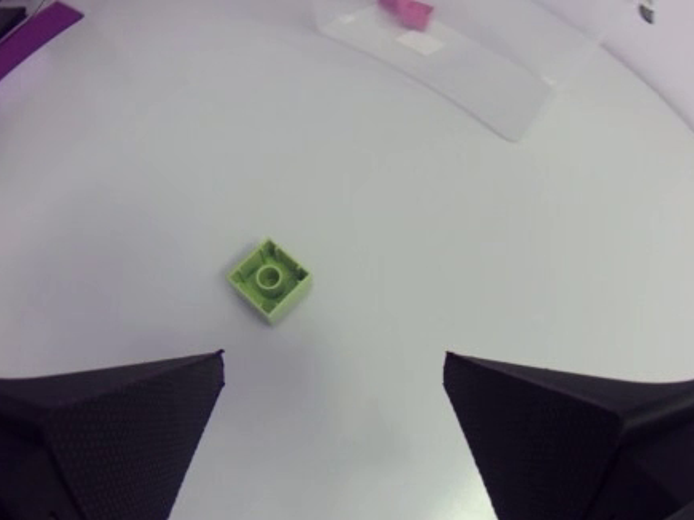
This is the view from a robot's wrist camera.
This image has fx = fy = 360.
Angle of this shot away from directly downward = 25°
